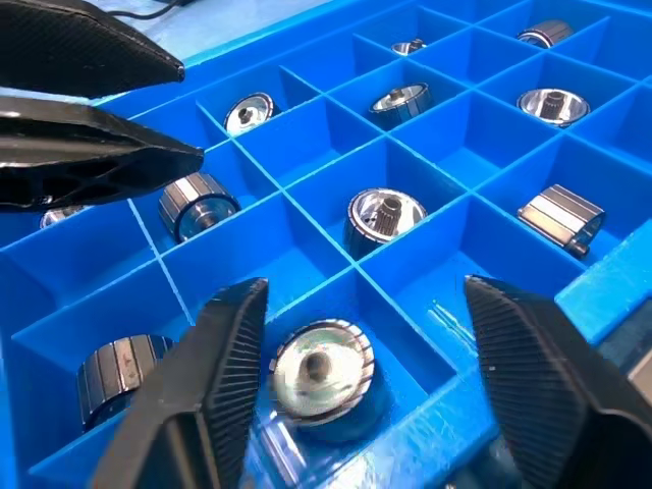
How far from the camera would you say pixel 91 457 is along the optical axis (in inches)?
4.20

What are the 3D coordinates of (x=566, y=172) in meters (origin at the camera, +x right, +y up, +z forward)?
(0.110, 0.033, 0.178)

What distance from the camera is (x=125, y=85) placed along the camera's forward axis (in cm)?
11.2

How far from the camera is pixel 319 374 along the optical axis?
126 millimetres

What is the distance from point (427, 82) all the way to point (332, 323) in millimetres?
156

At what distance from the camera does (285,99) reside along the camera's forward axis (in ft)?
0.825

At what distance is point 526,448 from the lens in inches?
2.85

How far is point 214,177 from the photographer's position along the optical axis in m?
0.193

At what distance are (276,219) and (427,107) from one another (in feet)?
0.363

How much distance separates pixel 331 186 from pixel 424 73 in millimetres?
95

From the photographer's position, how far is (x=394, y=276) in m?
0.160

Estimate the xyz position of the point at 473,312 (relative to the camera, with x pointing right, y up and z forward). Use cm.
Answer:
(3.7, -1.6, 9.8)

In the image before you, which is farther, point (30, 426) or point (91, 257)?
point (91, 257)

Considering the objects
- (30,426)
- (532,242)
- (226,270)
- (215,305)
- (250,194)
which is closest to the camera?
(215,305)

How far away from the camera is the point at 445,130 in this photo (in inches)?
8.23

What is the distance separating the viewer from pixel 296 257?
0.616 ft

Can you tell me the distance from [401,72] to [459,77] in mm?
46

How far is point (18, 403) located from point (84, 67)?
9.6 cm

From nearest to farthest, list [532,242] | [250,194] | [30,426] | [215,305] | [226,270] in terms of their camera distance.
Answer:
[215,305] → [30,426] → [532,242] → [226,270] → [250,194]

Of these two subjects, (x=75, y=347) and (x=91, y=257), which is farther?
(x=91, y=257)

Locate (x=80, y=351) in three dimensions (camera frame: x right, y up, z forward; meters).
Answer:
(-0.092, -0.040, 0.152)

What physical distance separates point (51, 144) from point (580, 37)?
0.848ft

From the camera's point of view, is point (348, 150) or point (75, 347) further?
point (348, 150)
